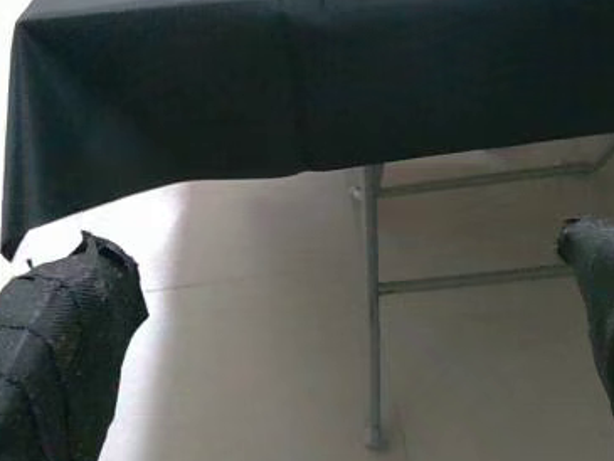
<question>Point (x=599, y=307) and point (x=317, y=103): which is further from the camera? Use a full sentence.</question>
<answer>When point (x=599, y=307) and point (x=317, y=103) are compared by camera distance, the farther is point (x=317, y=103).</answer>
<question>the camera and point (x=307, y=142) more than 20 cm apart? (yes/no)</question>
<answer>Yes.</answer>
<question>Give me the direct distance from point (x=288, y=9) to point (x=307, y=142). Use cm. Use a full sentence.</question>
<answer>Measured point to point, point (x=288, y=9) and point (x=307, y=142) are 7.0 cm apart.</answer>
